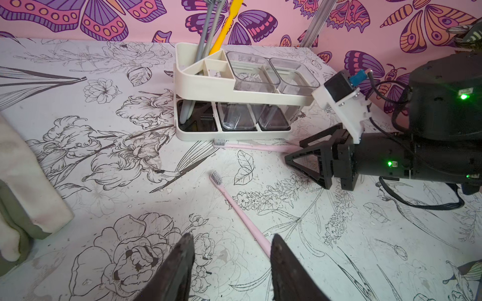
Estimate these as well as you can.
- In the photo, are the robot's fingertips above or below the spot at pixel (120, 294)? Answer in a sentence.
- In the photo, the robot's fingertips are above the spot at pixel (120, 294).
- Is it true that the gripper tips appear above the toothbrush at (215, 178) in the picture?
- No.
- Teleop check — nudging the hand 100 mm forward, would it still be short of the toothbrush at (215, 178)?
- yes
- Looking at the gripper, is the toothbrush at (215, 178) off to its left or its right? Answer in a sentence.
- Compared with the jaws, the toothbrush at (215, 178) is off to the left.
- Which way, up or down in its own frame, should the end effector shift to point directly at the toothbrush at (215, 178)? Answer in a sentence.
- For pointing at the toothbrush at (215, 178), the required vertical shift in the gripper frame is down.
